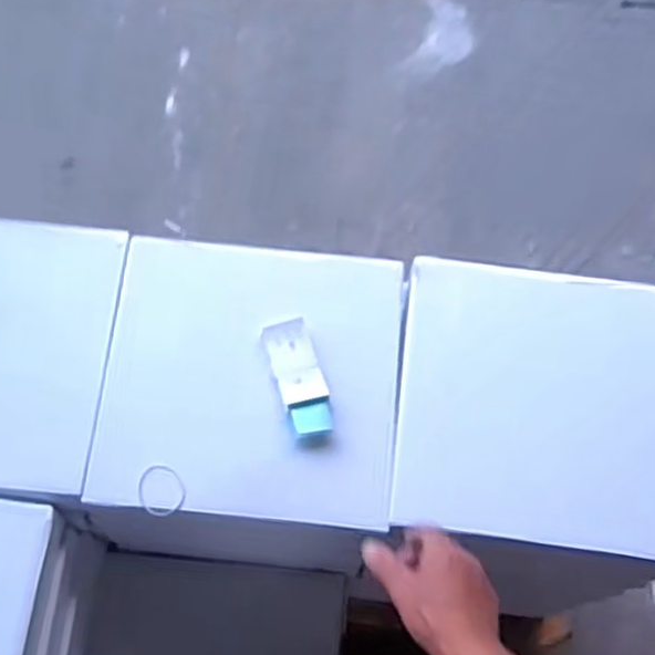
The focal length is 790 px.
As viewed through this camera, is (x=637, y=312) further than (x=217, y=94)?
No

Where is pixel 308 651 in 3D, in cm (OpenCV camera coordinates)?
(-2.6, 41.6, 98.9)

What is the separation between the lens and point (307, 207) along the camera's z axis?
1.648 meters

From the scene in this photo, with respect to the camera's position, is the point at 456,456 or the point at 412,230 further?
the point at 412,230

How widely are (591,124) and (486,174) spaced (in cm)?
31.7

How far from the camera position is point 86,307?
3.211 ft

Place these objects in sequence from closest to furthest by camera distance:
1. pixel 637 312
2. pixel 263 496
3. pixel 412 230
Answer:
1. pixel 263 496
2. pixel 637 312
3. pixel 412 230

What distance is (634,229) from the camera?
5.591ft

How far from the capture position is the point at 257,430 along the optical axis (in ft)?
2.724

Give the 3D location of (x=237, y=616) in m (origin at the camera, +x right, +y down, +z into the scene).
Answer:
(-0.118, 0.378, 1.004)

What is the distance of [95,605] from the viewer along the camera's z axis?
97.2 centimetres

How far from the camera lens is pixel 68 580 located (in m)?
0.861

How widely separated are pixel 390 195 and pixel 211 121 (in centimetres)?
42.3

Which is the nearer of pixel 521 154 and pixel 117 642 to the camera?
pixel 117 642

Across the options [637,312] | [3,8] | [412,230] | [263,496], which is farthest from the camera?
[3,8]

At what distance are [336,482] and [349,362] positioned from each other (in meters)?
0.139

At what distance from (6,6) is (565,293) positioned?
5.096 feet

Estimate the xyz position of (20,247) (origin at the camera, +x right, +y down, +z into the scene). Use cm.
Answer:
(-37.8, -9.7, 96.9)

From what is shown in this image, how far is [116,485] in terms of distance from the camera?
80.5 centimetres

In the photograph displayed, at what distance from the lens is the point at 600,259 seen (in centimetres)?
162.9

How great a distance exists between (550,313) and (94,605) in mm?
660

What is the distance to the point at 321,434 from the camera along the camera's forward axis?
2.731ft

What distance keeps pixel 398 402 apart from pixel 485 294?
163 millimetres
